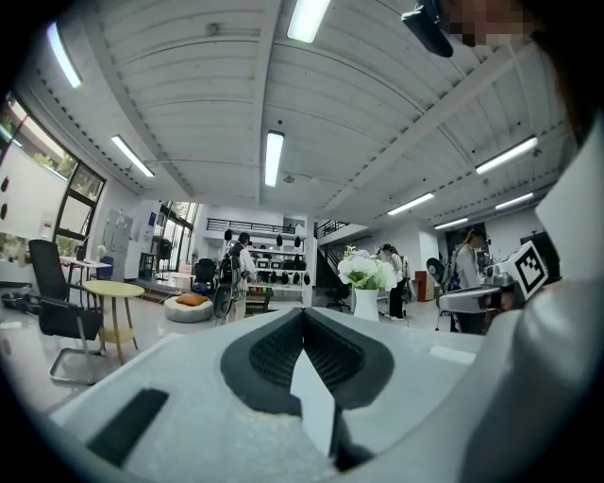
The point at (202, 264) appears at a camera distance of 9.7 feet.
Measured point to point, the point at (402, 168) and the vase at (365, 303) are 9.4 feet apart.
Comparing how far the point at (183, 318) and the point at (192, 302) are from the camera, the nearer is the point at (183, 318).
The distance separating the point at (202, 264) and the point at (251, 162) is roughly 8.4 feet.
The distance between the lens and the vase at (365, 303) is 1.3 feet.
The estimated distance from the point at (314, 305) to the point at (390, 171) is 12.2 feet.
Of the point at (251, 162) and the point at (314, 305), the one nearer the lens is the point at (251, 162).
